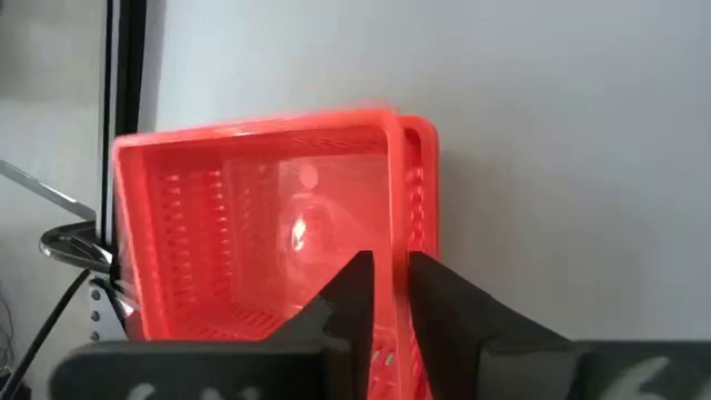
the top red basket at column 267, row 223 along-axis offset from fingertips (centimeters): 10
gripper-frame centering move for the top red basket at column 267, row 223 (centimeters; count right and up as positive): -7, -3
